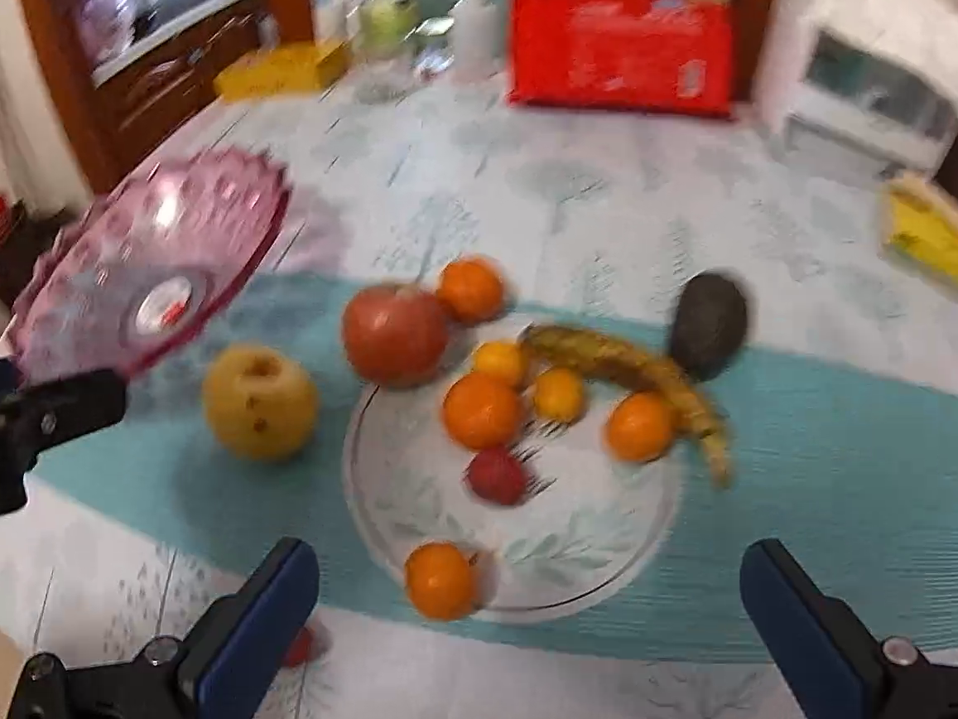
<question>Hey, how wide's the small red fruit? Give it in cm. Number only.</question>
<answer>3.4</answer>
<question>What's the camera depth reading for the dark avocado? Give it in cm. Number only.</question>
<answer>30.7</answer>
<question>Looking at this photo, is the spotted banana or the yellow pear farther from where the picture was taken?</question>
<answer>spotted banana</answer>
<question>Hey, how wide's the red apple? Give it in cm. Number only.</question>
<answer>7.0</answer>
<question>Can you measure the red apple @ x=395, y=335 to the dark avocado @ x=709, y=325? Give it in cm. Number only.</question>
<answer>19.2</answer>
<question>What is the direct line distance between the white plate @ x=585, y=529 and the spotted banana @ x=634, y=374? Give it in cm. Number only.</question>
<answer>9.6</answer>
